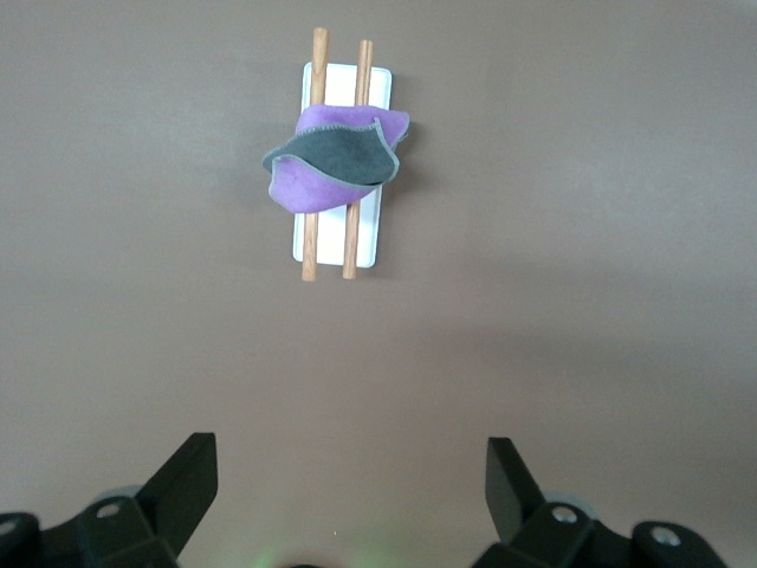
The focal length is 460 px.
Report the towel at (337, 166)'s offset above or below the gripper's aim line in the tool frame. Jog 15.4 cm up.
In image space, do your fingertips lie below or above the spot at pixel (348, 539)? In the shot, the fingertips are above the spot at pixel (348, 539).
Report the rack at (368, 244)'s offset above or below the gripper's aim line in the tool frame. Jog 8.2 cm up.
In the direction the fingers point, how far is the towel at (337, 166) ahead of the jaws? That'd be 28.4 cm.
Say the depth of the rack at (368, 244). 57.7 cm.
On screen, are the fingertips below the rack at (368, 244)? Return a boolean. True.
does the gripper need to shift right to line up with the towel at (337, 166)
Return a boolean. false
